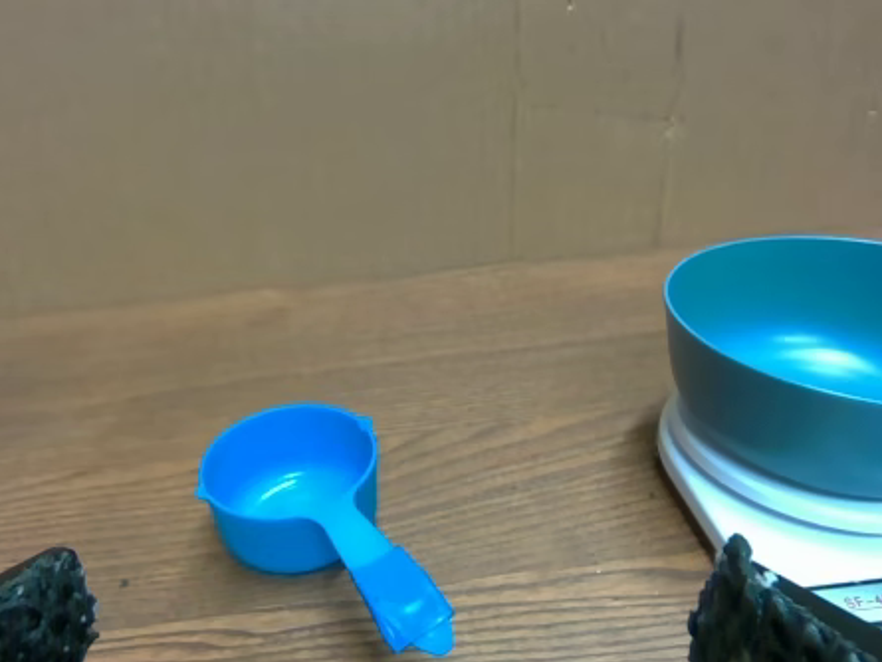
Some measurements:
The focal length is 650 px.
Does the end effector have to travel left to line up with the small blue scoop at pixel <288, 478>? Write 1 for yes and 0 for no.

1

For the bowl at pixel <855, 343>, what's the left/right correction for the gripper in centimetres?

25.1 cm to the right

Depth estimate for the bowl at pixel <855, 343>, please. (in centimetres)

35.8 cm

